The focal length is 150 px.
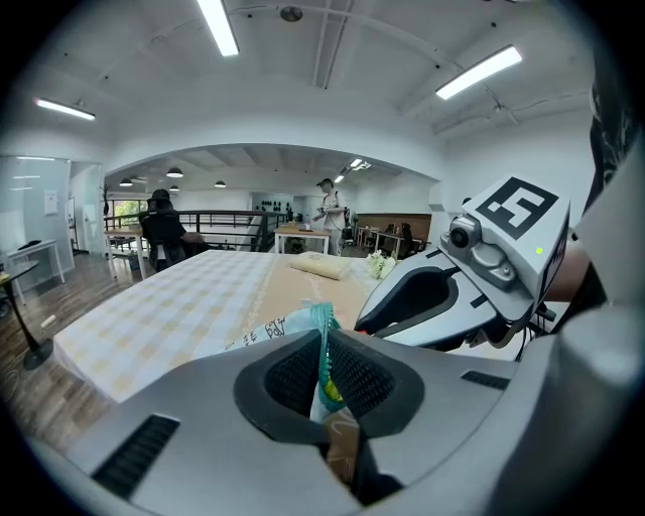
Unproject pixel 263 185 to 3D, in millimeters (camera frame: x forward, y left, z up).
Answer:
(4581, 1921, 2372)

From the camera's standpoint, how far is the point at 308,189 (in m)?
4.888

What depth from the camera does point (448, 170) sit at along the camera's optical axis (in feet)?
8.681

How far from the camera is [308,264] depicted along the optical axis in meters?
0.598

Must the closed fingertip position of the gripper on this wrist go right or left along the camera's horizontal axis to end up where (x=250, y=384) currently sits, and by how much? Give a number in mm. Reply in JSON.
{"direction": "left", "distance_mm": 34}

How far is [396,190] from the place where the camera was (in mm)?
4364

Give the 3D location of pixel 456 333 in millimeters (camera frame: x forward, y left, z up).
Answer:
(75, -88, -50)

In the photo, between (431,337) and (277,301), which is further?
(277,301)

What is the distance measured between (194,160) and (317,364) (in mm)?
6203

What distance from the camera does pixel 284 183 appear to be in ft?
15.403

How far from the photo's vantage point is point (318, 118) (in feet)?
7.247

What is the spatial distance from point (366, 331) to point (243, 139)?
3.279m

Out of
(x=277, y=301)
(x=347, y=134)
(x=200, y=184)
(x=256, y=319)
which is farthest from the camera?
(x=200, y=184)

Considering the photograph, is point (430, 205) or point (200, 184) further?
point (200, 184)

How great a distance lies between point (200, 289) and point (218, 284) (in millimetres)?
57

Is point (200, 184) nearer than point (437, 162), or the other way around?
point (437, 162)

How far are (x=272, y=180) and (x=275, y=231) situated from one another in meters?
3.439

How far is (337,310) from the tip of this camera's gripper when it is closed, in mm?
263

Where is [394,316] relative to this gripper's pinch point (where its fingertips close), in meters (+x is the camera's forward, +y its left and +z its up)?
(0.023, -0.062, -0.004)

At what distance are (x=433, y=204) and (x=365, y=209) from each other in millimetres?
2552

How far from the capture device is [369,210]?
17.079 feet

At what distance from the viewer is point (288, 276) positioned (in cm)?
54.1

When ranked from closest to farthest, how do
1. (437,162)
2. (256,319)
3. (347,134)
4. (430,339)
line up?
(430,339), (256,319), (347,134), (437,162)

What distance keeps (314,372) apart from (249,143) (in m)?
3.238

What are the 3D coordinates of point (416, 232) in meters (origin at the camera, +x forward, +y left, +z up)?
(3.706, -2.566, 0.687)

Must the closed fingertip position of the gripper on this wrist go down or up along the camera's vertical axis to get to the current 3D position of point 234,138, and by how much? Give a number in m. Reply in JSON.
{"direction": "up", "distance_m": 2.187}

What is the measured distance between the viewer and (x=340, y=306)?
1.246 ft
